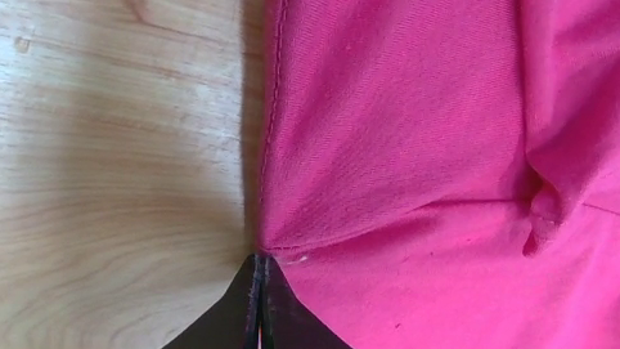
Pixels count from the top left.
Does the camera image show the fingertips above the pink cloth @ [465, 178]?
no
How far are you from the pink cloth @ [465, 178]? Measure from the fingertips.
7.1 cm
